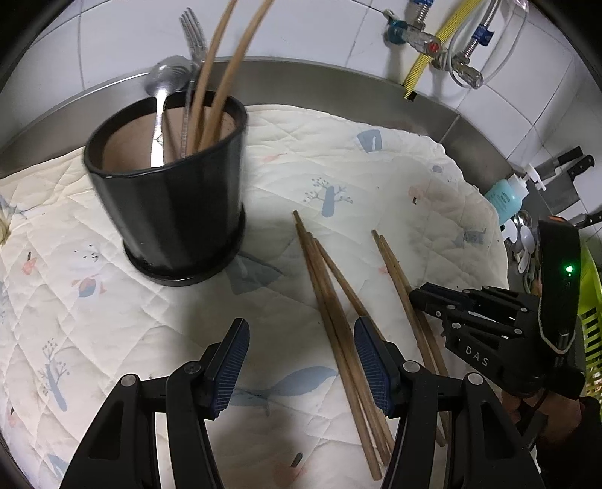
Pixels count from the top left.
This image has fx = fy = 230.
Give me the depth of the cloth located at (376, 169). A rough figure will do.
That's 12 inches.
Can you tell how far the black holder located at (176, 210) is from the camera? A rough figure will do.
It's roughly 4 inches from the lens.
distance from camera to the spot at (299, 95)? A rough figure will do.
Somewhere near 9 inches.
What margin of depth does the spot at (303, 223) have over the spot at (374, 439)? A rough figure will do.
Just about 3 inches.
Does the camera see the spot at (327, 164) at a greater distance than the spot at (298, 400)?
Yep
What's the distance to the spot at (183, 134) from the camera position? A rough figure will do.
Around 5 inches.
